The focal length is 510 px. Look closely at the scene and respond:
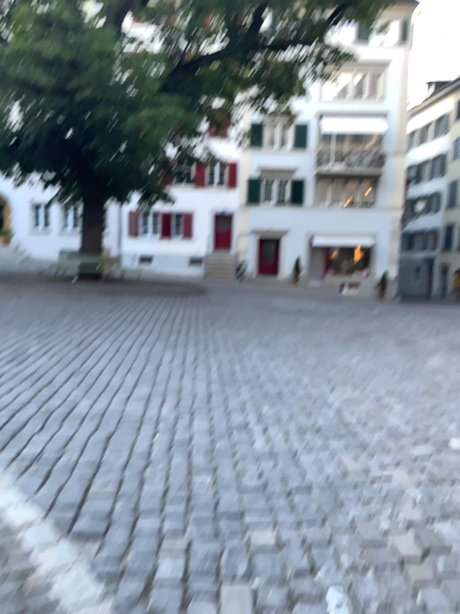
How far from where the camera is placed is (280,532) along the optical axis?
94.3 inches

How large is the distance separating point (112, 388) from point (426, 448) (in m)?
2.58

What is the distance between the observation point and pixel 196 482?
2869 millimetres

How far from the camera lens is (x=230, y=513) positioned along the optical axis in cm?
255

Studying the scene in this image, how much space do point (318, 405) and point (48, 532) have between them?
256cm

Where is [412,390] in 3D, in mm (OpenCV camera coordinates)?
(1713, 847, 4797)

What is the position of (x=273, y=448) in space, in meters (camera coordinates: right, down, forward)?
(0.29, 0.98, 3.38)

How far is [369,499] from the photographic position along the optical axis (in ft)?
9.04

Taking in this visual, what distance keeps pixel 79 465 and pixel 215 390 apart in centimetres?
176

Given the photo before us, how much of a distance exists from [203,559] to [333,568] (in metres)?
0.54

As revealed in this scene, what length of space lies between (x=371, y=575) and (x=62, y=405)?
2.72 m

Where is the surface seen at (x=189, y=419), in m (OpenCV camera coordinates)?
(-0.30, 0.90, 3.85)

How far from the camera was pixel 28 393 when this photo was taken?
14.1 ft

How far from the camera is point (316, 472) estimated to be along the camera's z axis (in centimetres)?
305

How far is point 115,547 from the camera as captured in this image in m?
2.22

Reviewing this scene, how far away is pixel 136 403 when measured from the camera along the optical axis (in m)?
4.17

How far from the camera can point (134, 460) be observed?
3.11 m
